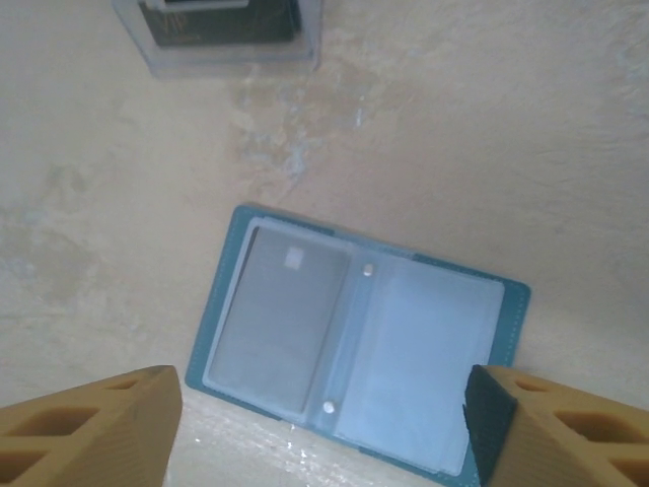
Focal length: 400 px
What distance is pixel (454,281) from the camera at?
approximately 0.199 m

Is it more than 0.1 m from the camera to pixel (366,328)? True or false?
true

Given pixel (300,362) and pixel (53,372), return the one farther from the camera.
pixel (53,372)

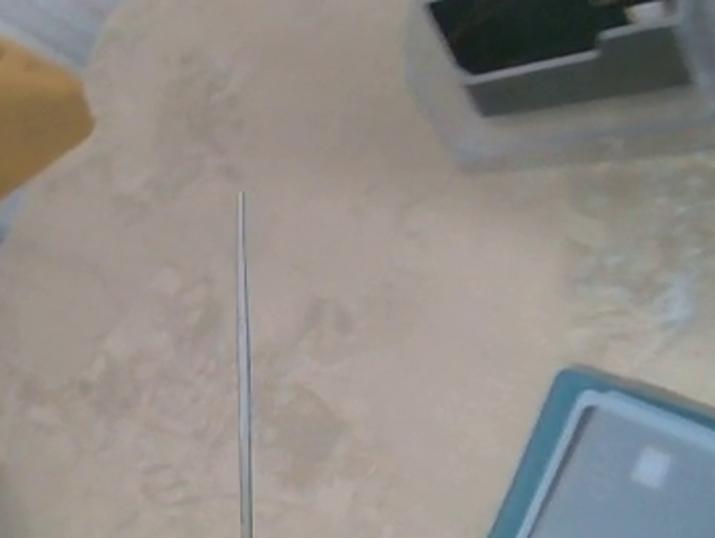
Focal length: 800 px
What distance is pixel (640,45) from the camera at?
approximately 0.264 m

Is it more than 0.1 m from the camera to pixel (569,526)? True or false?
true

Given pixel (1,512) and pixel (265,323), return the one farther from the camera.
pixel (1,512)

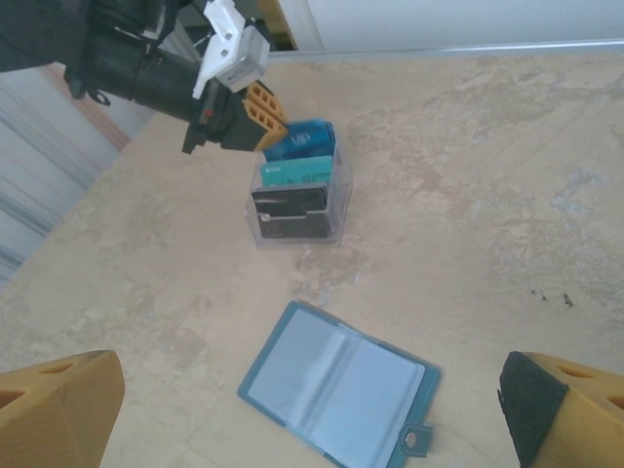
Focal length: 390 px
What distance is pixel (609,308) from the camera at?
approximately 0.300 m

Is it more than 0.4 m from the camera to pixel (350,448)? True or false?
false

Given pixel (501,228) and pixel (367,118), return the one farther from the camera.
pixel (367,118)

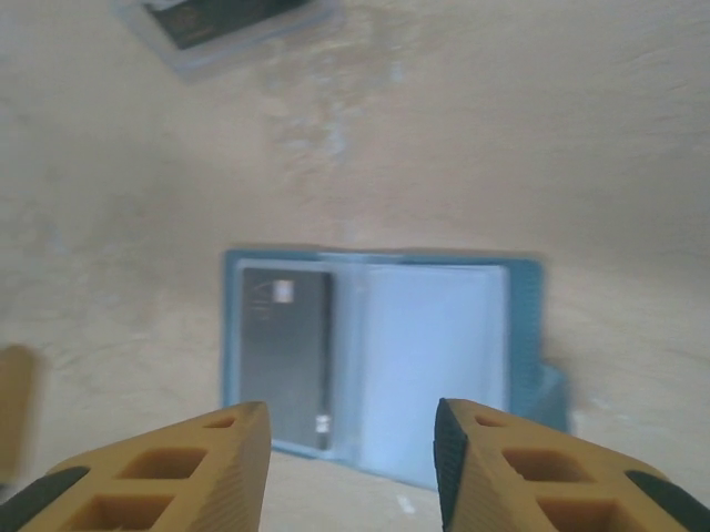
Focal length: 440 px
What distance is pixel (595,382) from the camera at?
approximately 0.170 m

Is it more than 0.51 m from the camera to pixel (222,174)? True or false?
false

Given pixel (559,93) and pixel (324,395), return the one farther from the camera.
pixel (324,395)

